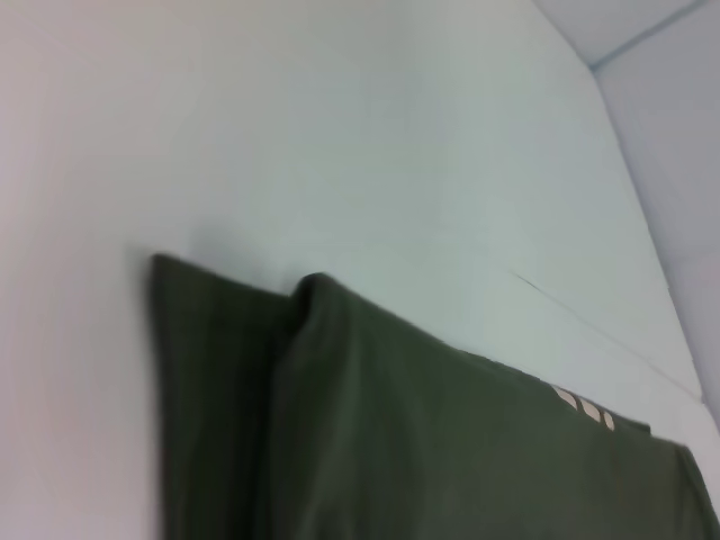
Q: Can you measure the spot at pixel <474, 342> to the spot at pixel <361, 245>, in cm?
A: About 11.3 cm, straight-line.
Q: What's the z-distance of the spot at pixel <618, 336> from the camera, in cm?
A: The camera is 69.7 cm from the spot at pixel <618, 336>.
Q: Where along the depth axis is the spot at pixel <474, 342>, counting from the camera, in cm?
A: Its depth is about 45.3 cm.
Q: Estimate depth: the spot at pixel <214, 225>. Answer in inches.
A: About 12.1 in from the camera.
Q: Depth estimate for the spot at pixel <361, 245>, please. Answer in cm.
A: Looks like 39.5 cm.
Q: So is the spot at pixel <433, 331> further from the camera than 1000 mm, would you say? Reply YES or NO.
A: NO
